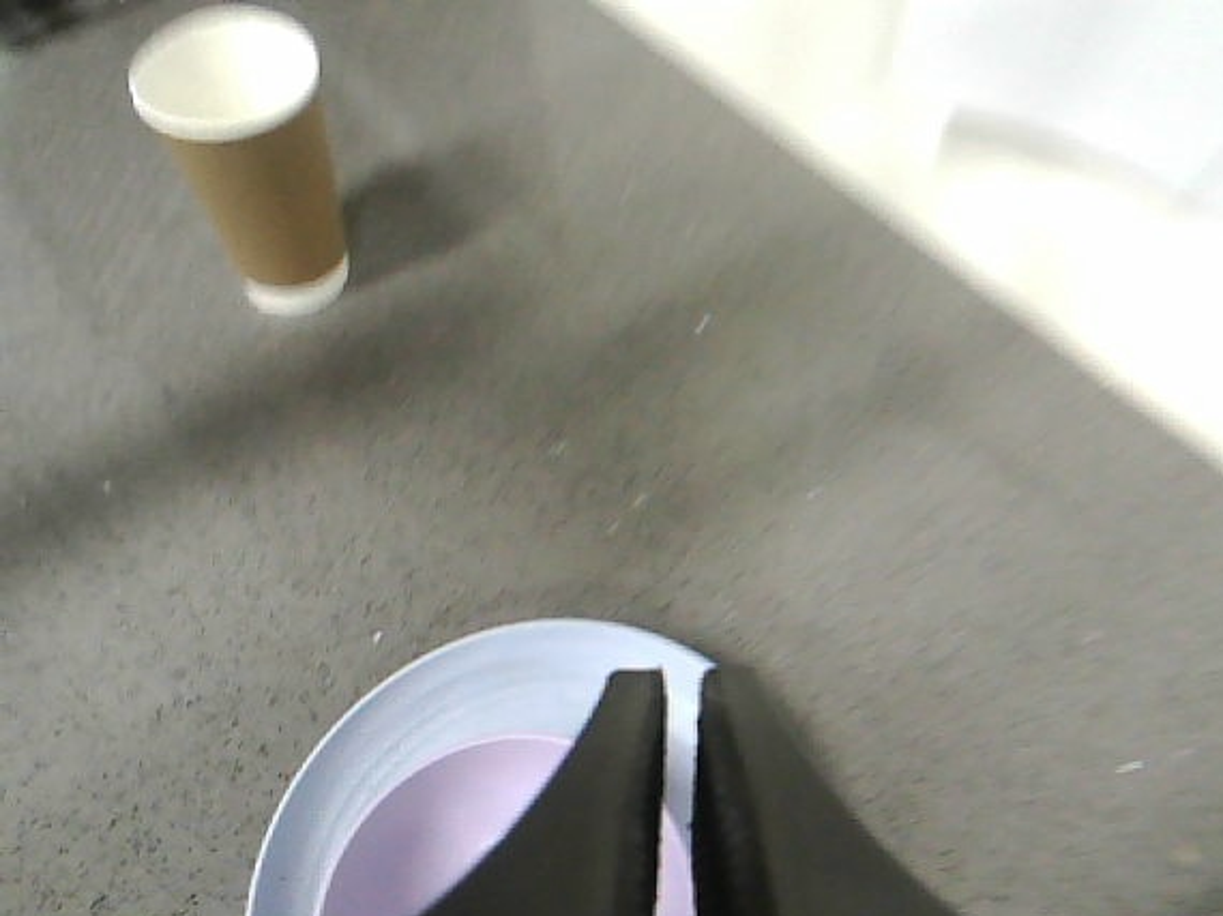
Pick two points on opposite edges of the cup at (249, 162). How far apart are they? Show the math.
Physical size ≈ 7.2 cm
Edges: (196, 194), (323, 118)
Size in the image = √((323 - 196)² + (194 - 118)²) = 148 px
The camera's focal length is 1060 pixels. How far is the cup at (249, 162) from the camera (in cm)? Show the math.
Distance from the camera = focal length · physical size / size in the image = 1060 · 7.2 / 148 = 51.6 cm
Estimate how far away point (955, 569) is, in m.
0.519
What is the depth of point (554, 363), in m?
0.584
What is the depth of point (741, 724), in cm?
10.1
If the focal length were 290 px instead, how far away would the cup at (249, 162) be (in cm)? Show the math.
Distance from the camera = focal length · physical size / size in the image = 290 · 7.2 / 148 = 14.1 cm
